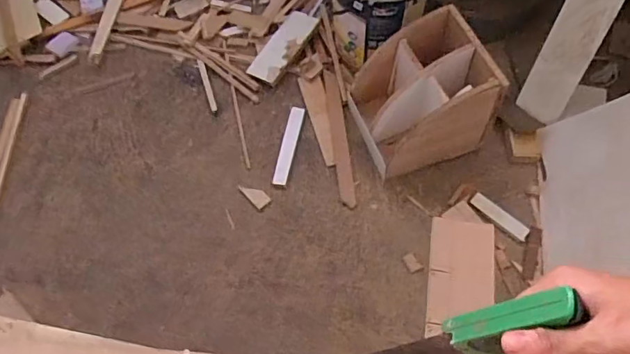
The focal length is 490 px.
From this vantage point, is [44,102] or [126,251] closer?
[126,251]

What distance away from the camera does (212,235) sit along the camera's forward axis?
4.553 feet

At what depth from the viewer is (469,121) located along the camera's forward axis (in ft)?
4.300

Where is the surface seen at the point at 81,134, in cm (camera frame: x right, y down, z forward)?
(-71.8, -13.2, 150.8)

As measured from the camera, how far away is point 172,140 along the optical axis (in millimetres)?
1513

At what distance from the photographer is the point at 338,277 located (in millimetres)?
1327

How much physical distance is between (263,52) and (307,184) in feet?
1.534

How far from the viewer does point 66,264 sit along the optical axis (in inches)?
53.54

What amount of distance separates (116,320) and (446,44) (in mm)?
1136

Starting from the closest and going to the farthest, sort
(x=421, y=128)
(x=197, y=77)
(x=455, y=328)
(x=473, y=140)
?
(x=455, y=328) < (x=421, y=128) < (x=473, y=140) < (x=197, y=77)

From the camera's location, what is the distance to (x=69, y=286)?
52.61 inches

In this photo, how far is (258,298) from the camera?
1315 millimetres

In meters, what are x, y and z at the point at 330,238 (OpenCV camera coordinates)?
(0.044, 0.172, 1.370)

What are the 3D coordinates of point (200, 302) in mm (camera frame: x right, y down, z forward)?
(-302, 333, 1291)

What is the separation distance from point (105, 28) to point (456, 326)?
63.21 inches

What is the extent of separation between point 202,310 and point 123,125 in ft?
2.112

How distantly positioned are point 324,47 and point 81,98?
31.53 inches

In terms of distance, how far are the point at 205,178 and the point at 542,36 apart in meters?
1.432

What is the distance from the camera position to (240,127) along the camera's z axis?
1.523 metres

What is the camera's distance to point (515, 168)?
1.434 metres

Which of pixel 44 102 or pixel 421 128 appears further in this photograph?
pixel 44 102

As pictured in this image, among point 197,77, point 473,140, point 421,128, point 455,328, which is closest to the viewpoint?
point 455,328

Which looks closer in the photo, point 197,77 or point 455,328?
point 455,328
